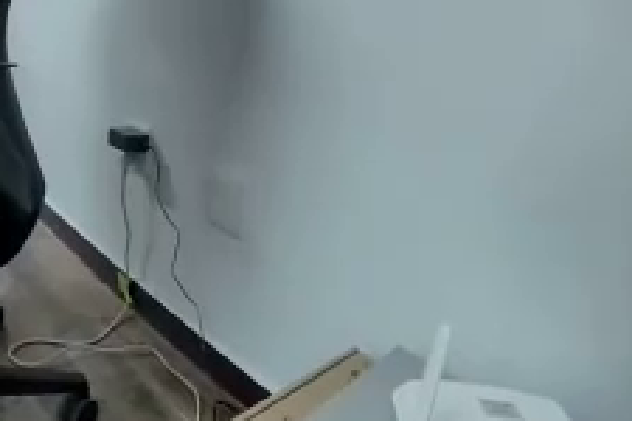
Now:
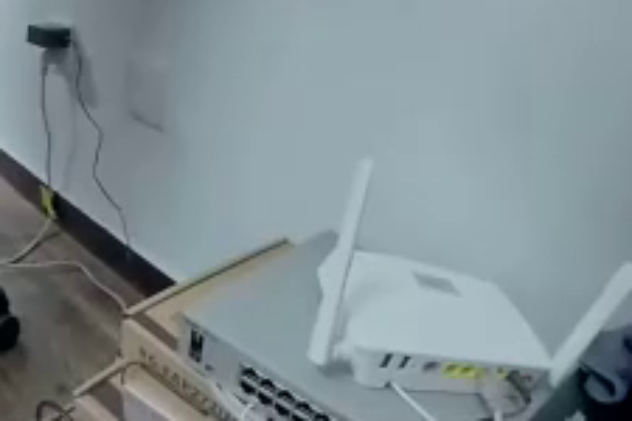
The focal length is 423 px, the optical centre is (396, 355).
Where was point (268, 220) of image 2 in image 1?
[340, 335]
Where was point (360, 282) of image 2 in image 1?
[437, 418]
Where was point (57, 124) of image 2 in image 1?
[136, 221]
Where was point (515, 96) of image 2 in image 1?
[571, 225]
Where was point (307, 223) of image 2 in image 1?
[377, 337]
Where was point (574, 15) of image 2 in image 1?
[624, 147]
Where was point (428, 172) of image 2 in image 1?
[490, 293]
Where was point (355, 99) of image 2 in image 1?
[421, 224]
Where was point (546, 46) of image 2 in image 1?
[599, 178]
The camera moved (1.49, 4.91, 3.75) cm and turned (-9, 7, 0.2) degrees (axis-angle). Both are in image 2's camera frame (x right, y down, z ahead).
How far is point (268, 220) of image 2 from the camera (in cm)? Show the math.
In image 1: (340, 335)
Lens distortion: too large to triangulate
Estimated depth ~ 54.4 cm
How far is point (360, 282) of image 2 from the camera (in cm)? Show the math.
In image 1: (437, 418)
Lens distortion: small
Corrected for the turn = (437, 418) rotated by (9, -7, -0.2) degrees = (385, 351)
Shift in y = 351 - 282 = 69 px
Pixels from centre = 351 - 355 = -4 px
Depth = (focal length * move down - pixels from centre * move ahead) / shift = (423 * 4.91 - (-4) * 3.75) / 69 = (2076.93 - (-15)) / 69 = 2091.93 / 69 = 30.3 cm
